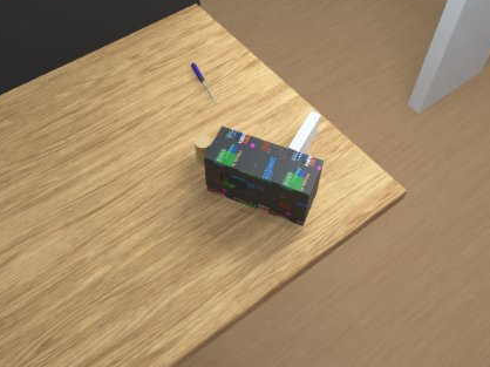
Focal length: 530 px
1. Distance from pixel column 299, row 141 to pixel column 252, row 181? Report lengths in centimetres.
13.8
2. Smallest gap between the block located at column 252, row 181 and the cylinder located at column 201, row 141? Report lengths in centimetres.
1.8
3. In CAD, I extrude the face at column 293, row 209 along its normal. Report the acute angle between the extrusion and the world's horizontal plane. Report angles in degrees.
0
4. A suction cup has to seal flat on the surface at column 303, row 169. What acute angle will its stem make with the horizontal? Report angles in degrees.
90
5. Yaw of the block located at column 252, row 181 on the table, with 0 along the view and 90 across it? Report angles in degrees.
68
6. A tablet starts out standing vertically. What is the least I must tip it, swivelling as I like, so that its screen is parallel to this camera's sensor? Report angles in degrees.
57
